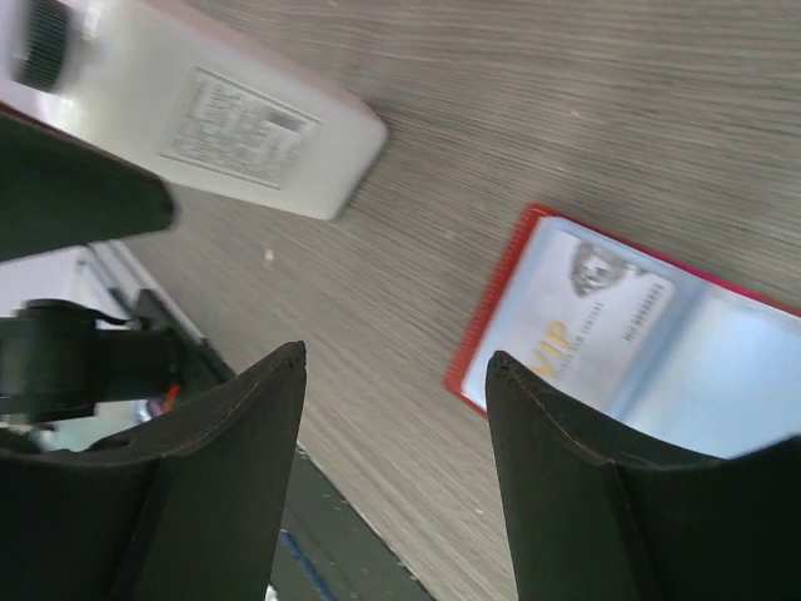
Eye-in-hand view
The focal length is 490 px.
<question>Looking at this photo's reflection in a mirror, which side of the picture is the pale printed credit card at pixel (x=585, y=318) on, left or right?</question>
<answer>left</answer>
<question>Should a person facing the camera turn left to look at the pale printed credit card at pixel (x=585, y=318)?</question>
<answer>yes</answer>
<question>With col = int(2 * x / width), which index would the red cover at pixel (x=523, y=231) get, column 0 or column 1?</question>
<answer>column 1</answer>
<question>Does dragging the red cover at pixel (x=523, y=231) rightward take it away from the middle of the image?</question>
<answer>yes</answer>
